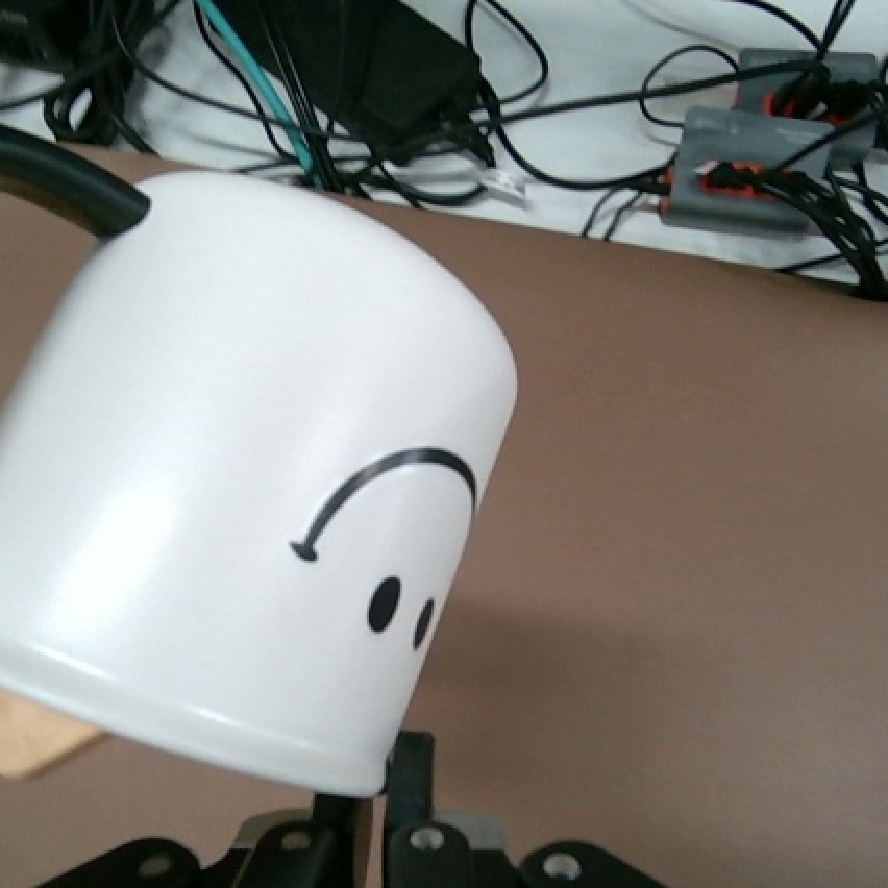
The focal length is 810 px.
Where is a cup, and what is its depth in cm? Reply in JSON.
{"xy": [228, 486], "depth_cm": 10.6}
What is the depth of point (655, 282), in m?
0.50
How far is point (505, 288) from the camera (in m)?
0.49
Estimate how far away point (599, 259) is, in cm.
50.4
